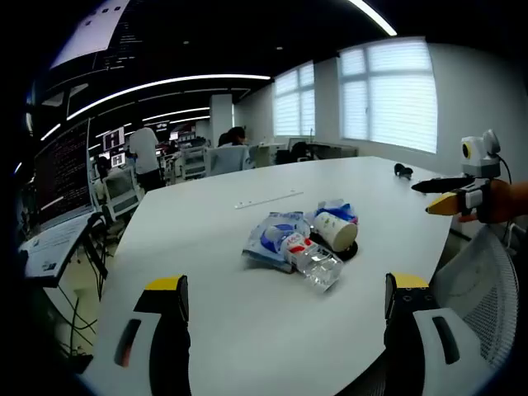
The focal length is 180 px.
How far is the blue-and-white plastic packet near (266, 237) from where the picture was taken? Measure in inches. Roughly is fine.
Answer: Somewhere near 15 in.
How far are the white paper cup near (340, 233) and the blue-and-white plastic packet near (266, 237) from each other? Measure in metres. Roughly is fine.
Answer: That's roughly 0.16 m.
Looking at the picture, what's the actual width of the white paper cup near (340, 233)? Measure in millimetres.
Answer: It's about 57 mm across.
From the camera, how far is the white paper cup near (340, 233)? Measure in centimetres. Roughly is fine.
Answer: Maybe 32 cm.
